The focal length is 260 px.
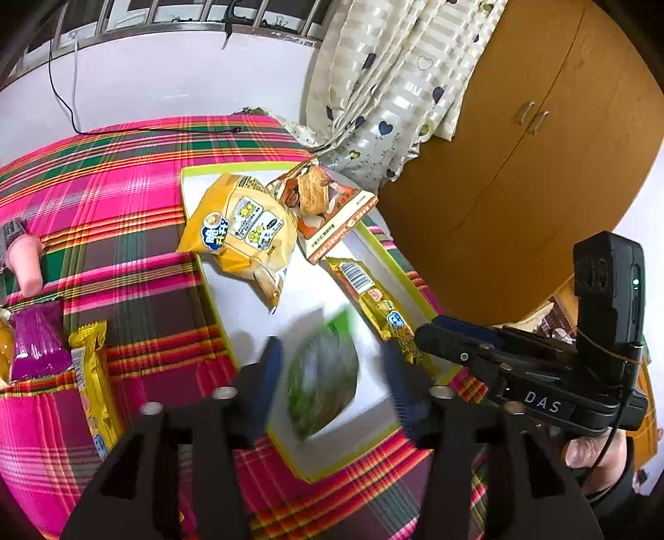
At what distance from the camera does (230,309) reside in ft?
0.57

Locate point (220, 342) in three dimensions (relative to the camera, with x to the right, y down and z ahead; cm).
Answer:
(-7.5, 4.4, 16.0)

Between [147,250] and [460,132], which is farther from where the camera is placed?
[460,132]

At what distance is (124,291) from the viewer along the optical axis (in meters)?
0.15

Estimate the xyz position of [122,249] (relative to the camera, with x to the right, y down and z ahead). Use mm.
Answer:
(-184, -26, 169)

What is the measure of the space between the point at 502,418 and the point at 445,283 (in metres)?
0.94

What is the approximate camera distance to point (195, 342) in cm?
15.2

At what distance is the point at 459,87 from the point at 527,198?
17.23 inches

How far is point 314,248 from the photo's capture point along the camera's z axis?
0.749 feet

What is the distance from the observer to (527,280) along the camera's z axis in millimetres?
644

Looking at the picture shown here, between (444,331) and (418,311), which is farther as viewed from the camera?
(418,311)

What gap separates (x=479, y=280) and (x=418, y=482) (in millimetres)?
817

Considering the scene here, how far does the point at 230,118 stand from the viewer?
16.58 inches

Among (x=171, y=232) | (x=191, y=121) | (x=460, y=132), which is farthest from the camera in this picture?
(x=460, y=132)

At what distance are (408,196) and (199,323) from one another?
0.95 metres

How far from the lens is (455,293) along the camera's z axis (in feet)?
2.92

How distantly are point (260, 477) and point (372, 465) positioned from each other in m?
0.07

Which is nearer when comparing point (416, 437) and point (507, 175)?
point (416, 437)

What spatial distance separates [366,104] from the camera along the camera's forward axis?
0.62 m

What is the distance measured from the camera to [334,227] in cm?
23.0

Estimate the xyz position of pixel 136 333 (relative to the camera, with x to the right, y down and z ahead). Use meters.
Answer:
(-0.134, 0.038, 0.137)

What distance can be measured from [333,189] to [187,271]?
14.4 centimetres

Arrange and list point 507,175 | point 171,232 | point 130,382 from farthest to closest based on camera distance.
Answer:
1. point 507,175
2. point 171,232
3. point 130,382
